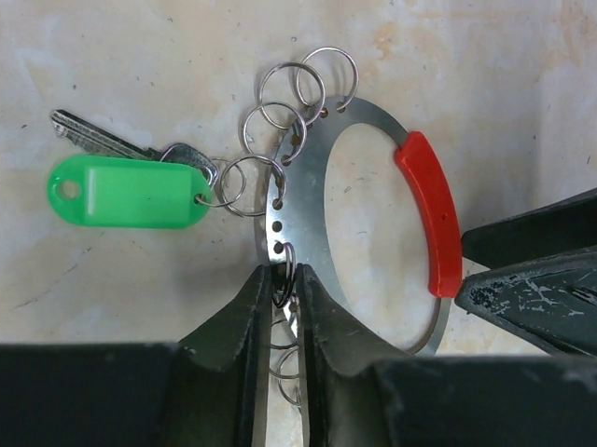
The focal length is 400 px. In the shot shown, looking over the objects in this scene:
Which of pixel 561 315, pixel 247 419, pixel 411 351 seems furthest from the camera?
pixel 411 351

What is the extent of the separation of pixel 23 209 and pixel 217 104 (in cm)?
6.9

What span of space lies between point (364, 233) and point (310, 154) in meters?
0.042

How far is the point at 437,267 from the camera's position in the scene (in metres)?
0.188

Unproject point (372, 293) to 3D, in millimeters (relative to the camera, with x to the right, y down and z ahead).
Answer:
(32, 31, 178)

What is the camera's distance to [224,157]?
141 millimetres

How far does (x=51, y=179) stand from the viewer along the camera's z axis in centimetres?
11.6

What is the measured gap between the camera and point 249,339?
0.271 ft

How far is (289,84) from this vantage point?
14.9 centimetres

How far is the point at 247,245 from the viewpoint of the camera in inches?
5.85

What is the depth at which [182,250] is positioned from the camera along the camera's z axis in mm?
138

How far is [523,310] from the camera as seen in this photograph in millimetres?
143

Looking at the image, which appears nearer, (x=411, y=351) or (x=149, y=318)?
(x=149, y=318)

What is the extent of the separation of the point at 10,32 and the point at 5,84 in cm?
1.5

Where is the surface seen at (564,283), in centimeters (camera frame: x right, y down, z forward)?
(8.8, 2.0, 13.5)

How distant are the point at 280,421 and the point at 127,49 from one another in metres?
0.149

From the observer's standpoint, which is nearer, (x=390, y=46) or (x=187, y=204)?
(x=187, y=204)

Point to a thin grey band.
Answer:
(367, 116)
